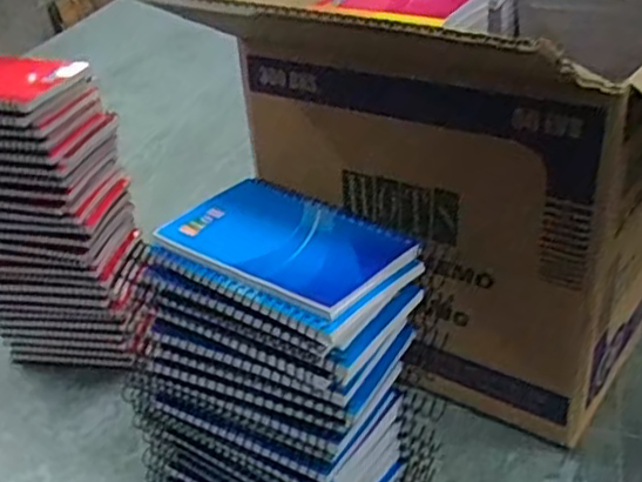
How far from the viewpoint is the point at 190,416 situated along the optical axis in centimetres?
46.7

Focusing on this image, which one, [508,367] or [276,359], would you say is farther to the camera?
[508,367]

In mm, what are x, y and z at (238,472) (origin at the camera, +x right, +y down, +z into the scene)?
(-51, 142, 468)

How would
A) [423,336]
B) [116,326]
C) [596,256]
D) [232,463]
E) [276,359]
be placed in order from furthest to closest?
[116,326] > [423,336] > [596,256] > [232,463] > [276,359]

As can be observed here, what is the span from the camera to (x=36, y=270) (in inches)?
26.26

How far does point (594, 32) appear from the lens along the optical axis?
661 mm

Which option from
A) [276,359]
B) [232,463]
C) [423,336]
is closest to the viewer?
[276,359]

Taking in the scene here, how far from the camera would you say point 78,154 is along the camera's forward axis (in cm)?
60.9

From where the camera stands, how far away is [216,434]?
461mm

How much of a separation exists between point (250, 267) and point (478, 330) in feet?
0.86

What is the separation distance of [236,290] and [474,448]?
1.009 ft

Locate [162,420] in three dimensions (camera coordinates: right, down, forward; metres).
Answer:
(-0.102, 0.115, 0.486)

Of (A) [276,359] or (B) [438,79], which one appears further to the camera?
(B) [438,79]

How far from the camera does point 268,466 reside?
1.467ft

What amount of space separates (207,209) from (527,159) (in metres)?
0.21

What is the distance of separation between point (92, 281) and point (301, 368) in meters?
0.33

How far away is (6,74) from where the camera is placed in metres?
0.63

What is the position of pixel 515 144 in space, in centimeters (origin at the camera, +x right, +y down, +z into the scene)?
(12.5, -6.2, 50.0)

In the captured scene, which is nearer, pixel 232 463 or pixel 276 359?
pixel 276 359

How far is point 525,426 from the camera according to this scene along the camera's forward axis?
0.62 meters

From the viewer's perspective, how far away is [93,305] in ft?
2.20

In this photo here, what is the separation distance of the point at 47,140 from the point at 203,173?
550 millimetres

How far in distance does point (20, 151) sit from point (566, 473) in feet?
1.60
